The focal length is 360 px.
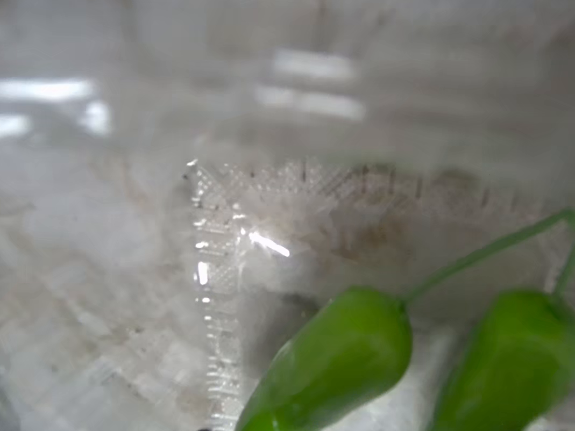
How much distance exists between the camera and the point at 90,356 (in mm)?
132

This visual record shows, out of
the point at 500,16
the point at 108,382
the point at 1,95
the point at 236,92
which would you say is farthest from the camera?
the point at 108,382

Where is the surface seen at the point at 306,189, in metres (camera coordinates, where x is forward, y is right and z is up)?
(0.085, 0.005, 0.005)

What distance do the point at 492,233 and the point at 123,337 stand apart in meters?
0.112

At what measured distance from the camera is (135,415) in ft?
0.449

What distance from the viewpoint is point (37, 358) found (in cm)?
14.0

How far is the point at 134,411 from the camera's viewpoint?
136 mm

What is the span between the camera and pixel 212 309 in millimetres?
107

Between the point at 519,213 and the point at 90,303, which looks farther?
the point at 90,303

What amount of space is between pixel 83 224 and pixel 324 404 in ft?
0.258

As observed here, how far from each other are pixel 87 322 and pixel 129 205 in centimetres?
4.6

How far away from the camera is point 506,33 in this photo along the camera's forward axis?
2.41 inches

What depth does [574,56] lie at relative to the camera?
0.192 ft

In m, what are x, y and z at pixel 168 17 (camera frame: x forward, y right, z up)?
(0.082, -0.023, 0.037)

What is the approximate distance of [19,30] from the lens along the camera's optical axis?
0.095m

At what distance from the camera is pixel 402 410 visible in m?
0.099

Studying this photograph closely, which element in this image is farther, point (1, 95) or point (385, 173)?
point (1, 95)

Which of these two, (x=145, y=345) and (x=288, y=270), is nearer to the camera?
(x=288, y=270)

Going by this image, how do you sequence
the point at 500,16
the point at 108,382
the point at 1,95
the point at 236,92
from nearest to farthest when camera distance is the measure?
1. the point at 500,16
2. the point at 236,92
3. the point at 1,95
4. the point at 108,382

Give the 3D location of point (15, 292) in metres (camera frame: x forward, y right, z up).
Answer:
(0.130, -0.083, -0.023)

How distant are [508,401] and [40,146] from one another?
0.124 meters

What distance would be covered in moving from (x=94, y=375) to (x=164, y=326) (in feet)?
0.131

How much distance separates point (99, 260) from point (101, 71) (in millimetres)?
49
